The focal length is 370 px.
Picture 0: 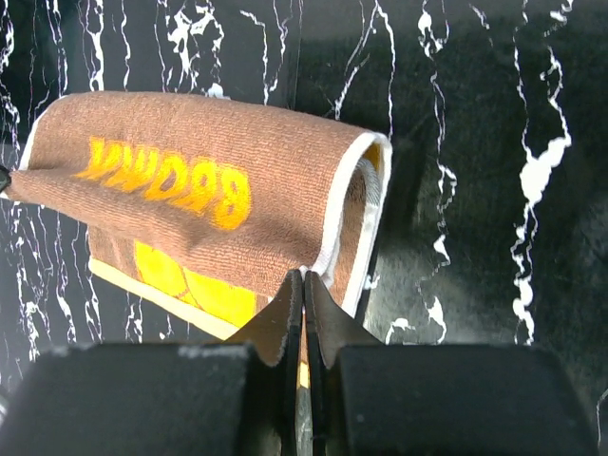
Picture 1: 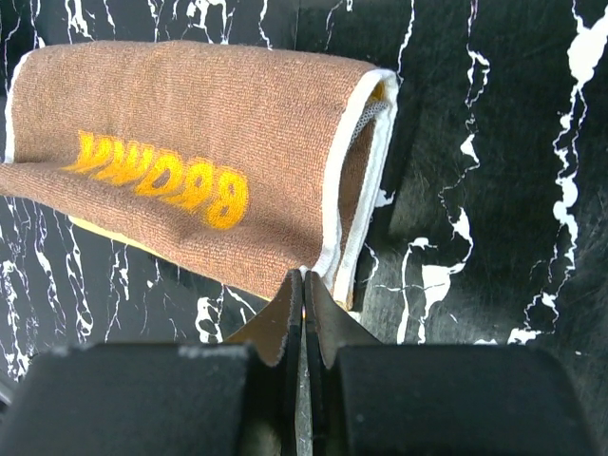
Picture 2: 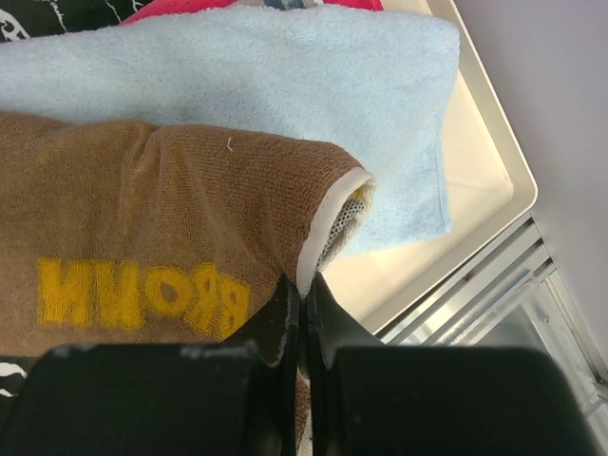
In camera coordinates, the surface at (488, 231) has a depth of 34.3 centimetres.
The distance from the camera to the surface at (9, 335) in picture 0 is 47.6 centimetres.
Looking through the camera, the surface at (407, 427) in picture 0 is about 3.0 centimetres away.
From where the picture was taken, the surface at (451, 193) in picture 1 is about 16.5 centimetres away.
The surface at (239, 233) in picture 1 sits 17.4 centimetres from the camera.
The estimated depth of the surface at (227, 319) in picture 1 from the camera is 24.8 centimetres.
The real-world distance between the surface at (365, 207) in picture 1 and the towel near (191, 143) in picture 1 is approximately 9.8 centimetres.
